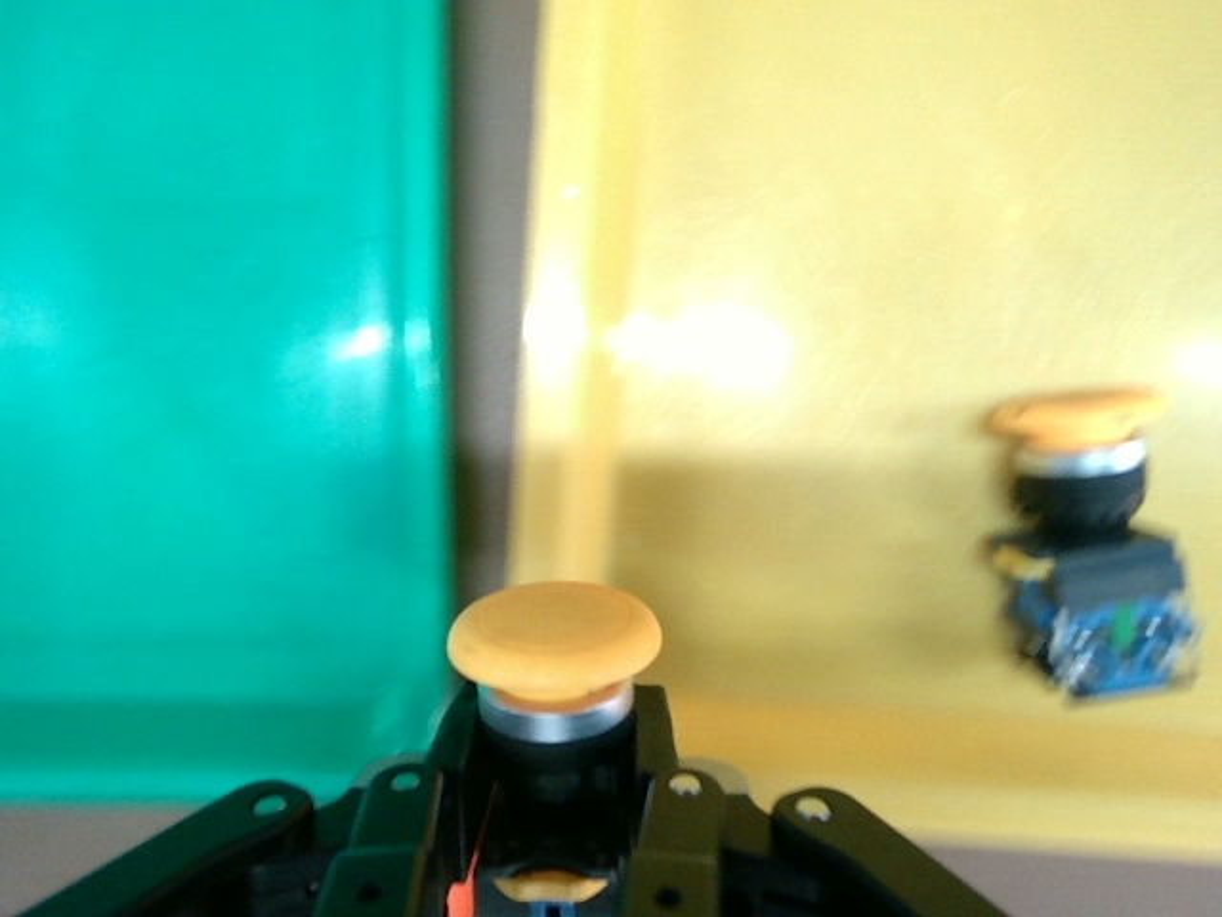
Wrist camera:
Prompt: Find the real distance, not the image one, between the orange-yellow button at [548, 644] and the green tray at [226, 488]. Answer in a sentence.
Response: Between the orange-yellow button at [548, 644] and the green tray at [226, 488], the distance is 13.7 centimeters.

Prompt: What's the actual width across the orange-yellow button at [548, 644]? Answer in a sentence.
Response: The width of the orange-yellow button at [548, 644] is 3.8 centimeters.

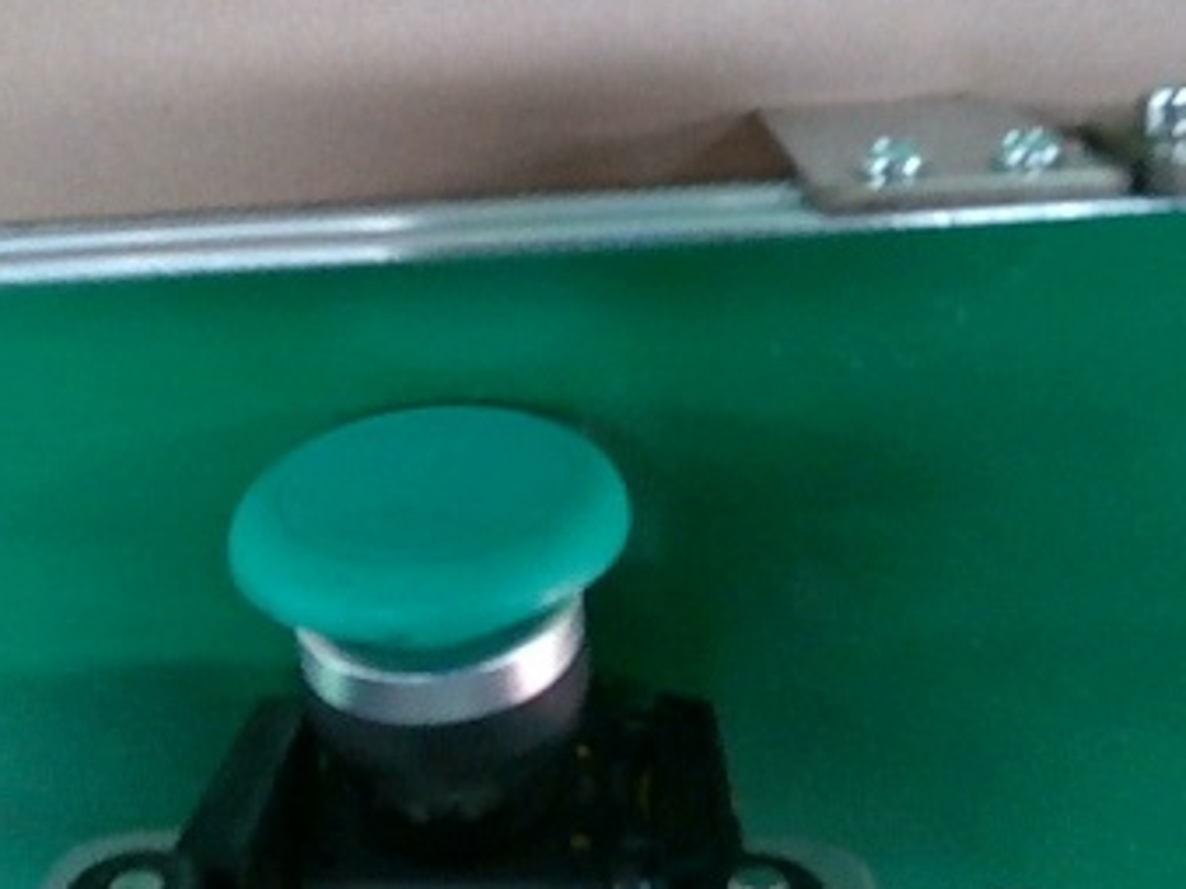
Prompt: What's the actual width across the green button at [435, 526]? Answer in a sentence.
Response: The width of the green button at [435, 526] is 3.9 centimeters.

